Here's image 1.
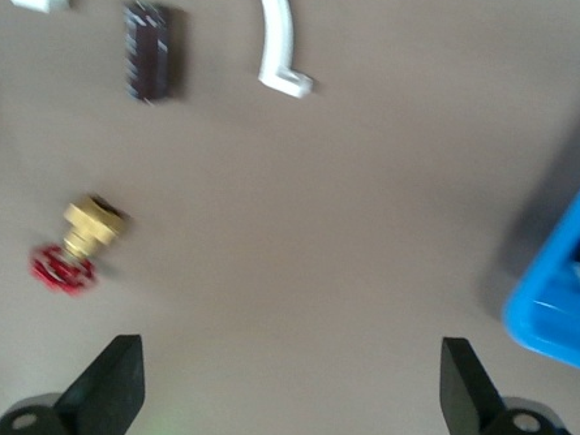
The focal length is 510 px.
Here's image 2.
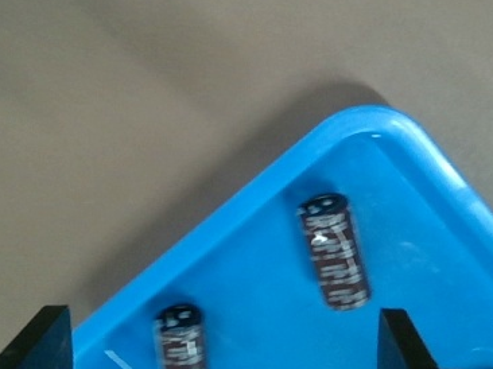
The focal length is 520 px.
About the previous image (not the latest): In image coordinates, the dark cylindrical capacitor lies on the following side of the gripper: left.
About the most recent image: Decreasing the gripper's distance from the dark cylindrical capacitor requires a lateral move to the right.
